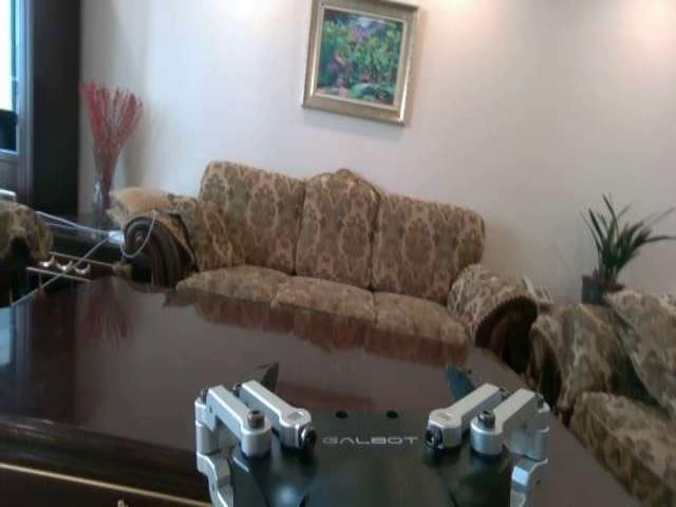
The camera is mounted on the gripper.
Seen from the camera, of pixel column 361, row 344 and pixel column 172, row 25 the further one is pixel column 172, row 25.
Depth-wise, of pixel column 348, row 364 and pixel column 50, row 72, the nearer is pixel column 348, row 364.
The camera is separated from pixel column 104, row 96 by 8.5 feet.
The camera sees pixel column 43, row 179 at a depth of 8.3 feet.
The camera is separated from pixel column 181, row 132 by 9.0 feet.
